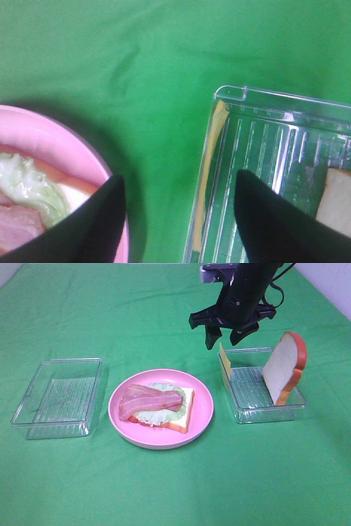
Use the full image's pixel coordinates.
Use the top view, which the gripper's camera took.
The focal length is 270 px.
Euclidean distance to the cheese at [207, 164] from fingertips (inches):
4.3
